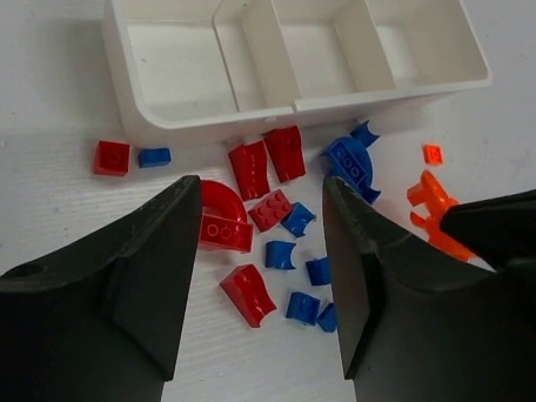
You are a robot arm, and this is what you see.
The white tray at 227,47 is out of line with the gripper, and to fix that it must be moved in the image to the right.
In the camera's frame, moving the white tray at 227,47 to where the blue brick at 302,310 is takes 5.0 centimeters right, 16.4 centimeters down and 4.1 centimeters back.
